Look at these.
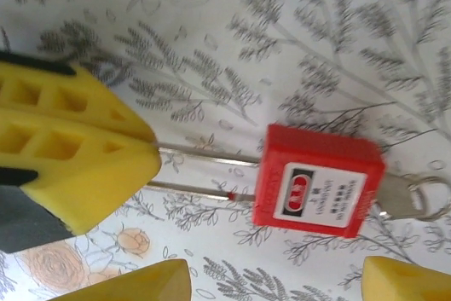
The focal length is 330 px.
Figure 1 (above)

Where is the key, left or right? Right.
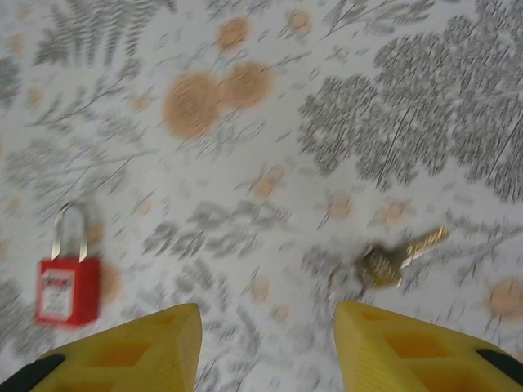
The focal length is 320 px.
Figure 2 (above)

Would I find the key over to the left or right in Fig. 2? Right.
